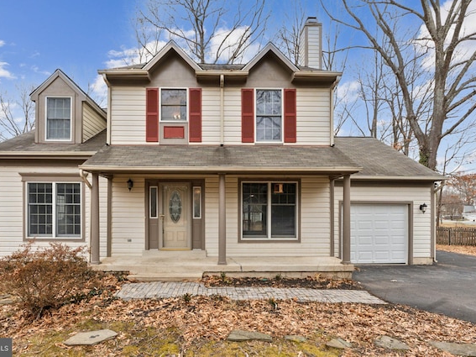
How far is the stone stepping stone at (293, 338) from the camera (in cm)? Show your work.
Opposite edges: (284, 337), (306, 339)
True size ≈ 33.0 cm
Size in the image = √((306 - 284)² + (339 - 337)²) = 22 px
Focal length ≈ 270 px
Depth = focal length × true size / size in the image = 270 × 33.0 / 22 = 405.0 cm
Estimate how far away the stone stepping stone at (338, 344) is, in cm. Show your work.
Opposite edges: (327, 341), (351, 346)
True size ≈ 35.6 cm
Size in the image = √((351 - 327)² + (346 - 341)²) = 25 px
Depth = focal length × true size / size in the image = 270 × 35.6 / 25 = 384.5 cm
